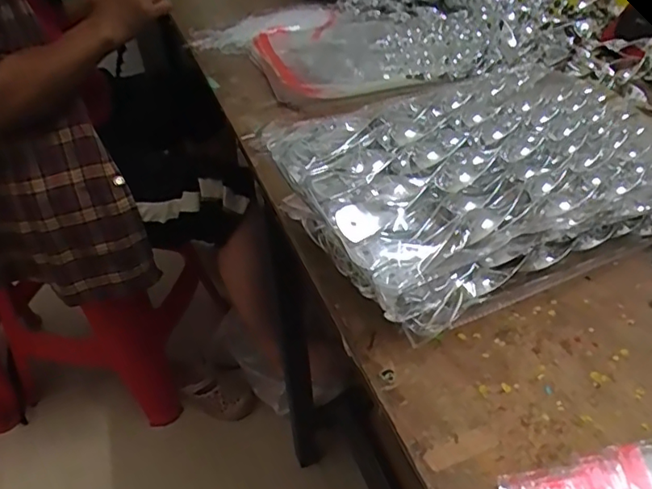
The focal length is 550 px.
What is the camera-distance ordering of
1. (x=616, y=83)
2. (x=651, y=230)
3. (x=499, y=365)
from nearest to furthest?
(x=499, y=365) < (x=651, y=230) < (x=616, y=83)

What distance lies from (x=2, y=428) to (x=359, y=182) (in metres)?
1.131

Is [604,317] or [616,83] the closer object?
[604,317]

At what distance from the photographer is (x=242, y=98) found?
766 millimetres

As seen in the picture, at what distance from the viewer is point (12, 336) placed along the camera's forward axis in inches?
43.70

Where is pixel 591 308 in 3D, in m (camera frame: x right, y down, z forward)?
(0.204, 0.049, 0.423)

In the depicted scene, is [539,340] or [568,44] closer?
[539,340]

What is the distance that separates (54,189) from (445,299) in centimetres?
61.7

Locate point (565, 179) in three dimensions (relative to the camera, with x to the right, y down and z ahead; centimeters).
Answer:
(17.7, -4.8, 40.8)

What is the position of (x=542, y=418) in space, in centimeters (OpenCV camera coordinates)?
(13.9, 11.1, 35.3)

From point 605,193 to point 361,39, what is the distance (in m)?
0.671

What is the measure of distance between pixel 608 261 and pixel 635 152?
3.57 inches

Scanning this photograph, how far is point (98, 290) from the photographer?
85.6 cm

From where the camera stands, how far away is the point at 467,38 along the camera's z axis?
780 millimetres

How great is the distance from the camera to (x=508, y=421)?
351mm

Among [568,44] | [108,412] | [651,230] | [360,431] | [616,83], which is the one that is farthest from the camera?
[108,412]

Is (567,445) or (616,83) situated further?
(616,83)

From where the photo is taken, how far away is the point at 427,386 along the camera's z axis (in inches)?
14.71

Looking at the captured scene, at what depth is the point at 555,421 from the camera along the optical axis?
0.350 metres

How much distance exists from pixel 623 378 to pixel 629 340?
39mm

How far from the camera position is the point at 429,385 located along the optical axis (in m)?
0.374

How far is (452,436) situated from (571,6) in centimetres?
72.1

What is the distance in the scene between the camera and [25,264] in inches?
32.37
